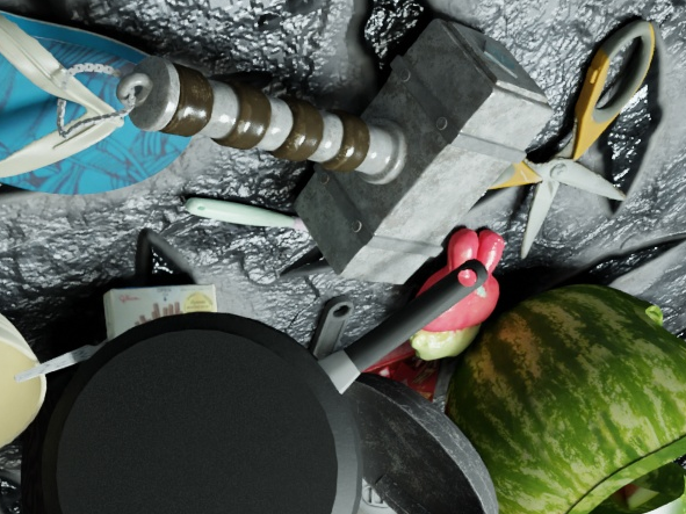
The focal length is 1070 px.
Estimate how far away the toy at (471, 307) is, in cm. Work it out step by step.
Edge pixels: (495, 232), (423, 360)
Real size ≈ 12.9 cm
Size in pixels = √((495 - 423)² + (360 - 232)²) = 147 px
Depth = focal length × real size / size in pixels = 1070 × 12.9 / 147 = 93.9 cm
